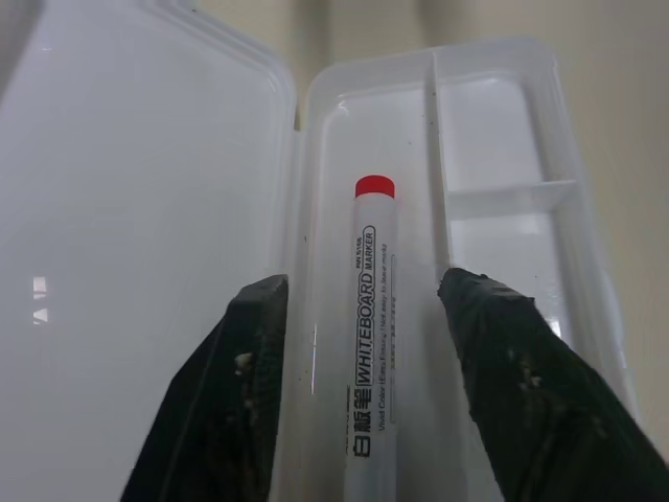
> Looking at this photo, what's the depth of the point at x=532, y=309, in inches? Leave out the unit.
3.0
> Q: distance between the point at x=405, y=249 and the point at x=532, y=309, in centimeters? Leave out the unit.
6.5
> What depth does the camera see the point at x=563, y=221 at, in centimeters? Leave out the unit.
13.3
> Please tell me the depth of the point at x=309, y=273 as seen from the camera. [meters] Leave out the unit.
0.142
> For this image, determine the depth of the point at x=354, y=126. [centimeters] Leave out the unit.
16.6
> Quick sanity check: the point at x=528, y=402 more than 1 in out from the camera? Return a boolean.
true
